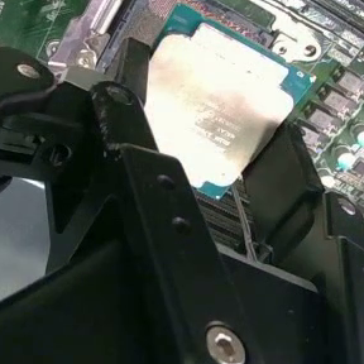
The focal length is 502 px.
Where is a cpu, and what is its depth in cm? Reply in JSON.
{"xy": [216, 116], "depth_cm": 14.4}
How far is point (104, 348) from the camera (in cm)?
6.3
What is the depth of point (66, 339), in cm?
6.2
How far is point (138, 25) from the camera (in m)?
0.209
